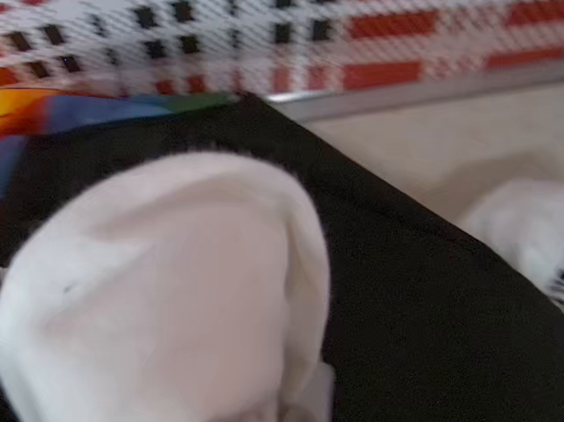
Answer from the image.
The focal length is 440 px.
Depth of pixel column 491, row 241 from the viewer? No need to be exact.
~31 centimeters.
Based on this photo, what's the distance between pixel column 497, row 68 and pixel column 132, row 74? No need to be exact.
~32 centimeters.
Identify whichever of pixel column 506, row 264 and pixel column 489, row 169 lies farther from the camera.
Pixel column 489, row 169.
